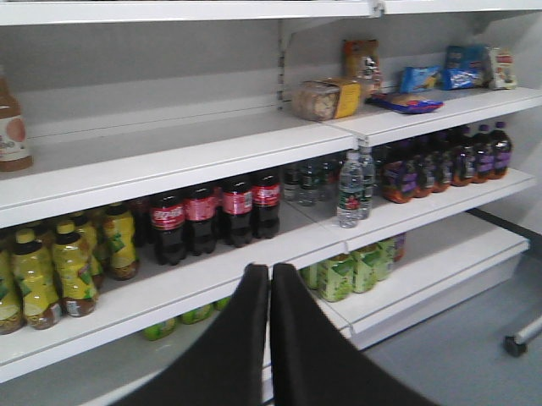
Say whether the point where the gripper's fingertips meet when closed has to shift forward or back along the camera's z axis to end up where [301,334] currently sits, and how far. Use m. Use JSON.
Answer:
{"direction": "back", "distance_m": 0.040}

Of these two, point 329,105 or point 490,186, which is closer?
point 329,105

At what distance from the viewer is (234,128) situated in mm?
1088

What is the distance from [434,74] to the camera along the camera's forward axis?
1.491m

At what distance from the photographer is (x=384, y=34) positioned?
1.425m

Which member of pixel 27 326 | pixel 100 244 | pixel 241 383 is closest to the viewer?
pixel 241 383

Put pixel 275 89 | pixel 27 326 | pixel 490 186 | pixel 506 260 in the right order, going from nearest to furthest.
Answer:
pixel 27 326
pixel 275 89
pixel 490 186
pixel 506 260

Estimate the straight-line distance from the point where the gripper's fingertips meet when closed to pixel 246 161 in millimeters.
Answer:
768

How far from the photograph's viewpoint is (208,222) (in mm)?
1037

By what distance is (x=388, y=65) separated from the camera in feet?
4.865

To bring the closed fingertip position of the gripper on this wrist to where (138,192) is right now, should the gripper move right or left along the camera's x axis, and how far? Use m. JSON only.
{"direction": "left", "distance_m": 0.240}

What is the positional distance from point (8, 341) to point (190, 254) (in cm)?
41.9

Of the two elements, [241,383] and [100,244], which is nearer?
[241,383]

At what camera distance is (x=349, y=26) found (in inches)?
52.45

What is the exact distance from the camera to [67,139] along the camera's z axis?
38.66 inches

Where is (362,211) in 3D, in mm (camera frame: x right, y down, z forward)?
(266, 63, 1216)

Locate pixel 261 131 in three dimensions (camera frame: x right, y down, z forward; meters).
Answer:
(-0.023, -0.151, 1.070)

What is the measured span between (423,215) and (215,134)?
2.270 feet

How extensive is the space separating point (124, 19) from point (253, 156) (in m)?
0.363

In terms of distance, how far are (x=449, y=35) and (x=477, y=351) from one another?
3.729 ft

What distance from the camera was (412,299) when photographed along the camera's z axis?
1.348 meters

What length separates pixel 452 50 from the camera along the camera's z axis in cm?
158.5

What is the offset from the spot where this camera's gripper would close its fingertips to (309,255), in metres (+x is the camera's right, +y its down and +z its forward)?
(0.102, 0.139, 0.972)

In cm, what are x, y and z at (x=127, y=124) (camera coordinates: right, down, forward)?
(-35.8, -16.5, 105.4)

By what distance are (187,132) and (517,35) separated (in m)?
1.445

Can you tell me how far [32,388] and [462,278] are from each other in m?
1.333

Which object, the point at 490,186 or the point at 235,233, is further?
the point at 490,186
